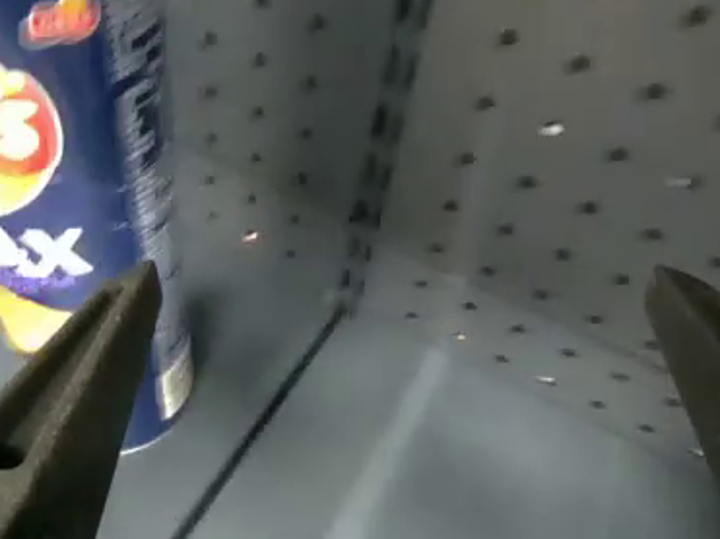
If I'm looking through this camera, how far away is the spot at pixel (544, 413)? Use meters. Return JSON.

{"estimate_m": 0.332}

What depth does the camera see the spot at pixel (486, 507) at? Use meters. Return JSON.

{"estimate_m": 0.295}

Work out how far the spot at pixel (486, 18) is from the spot at pixel (181, 103). Use meters. Return JSON.

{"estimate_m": 0.160}

Guess how far the spot at pixel (486, 18) is from the lens. Use meters. Return JSON.

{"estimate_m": 0.217}

